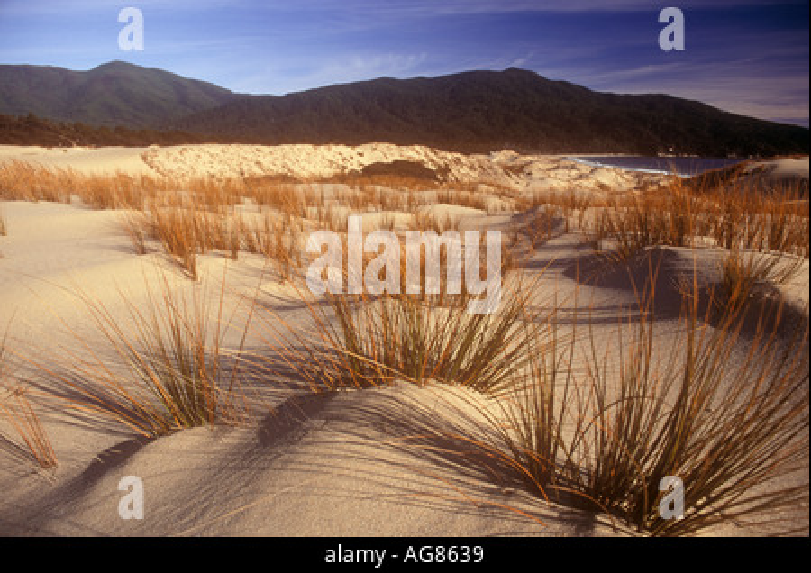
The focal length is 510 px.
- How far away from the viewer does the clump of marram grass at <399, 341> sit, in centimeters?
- 183.0 cm
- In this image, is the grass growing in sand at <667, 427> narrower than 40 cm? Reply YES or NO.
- NO
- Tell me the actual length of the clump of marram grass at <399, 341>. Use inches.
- 37.5 in
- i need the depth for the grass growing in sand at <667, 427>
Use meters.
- 1.663 m
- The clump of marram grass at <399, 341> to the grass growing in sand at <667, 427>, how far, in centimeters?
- 92.4 cm
